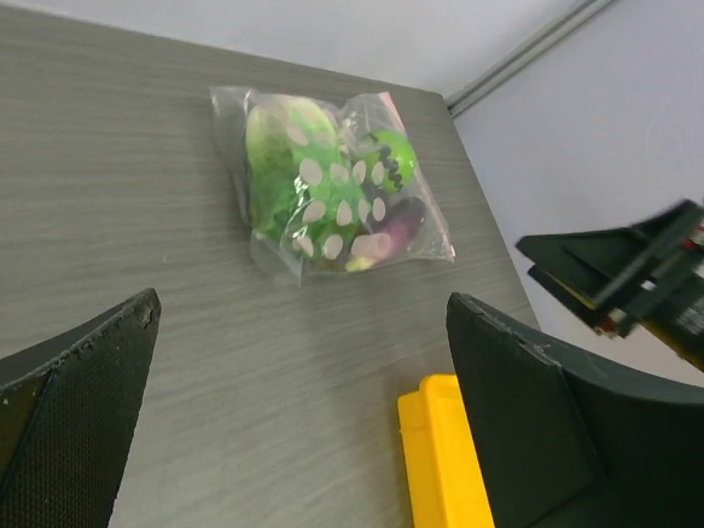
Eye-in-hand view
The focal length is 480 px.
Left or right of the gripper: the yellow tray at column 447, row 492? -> To grasp the yellow tray at column 447, row 492, the jaws have to slide right.
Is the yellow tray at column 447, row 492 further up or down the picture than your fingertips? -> The yellow tray at column 447, row 492 is further down in the picture.
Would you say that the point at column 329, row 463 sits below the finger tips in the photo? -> Yes.
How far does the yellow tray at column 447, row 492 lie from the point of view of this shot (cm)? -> In camera coordinates, the yellow tray at column 447, row 492 has a depth of 43.5 cm.
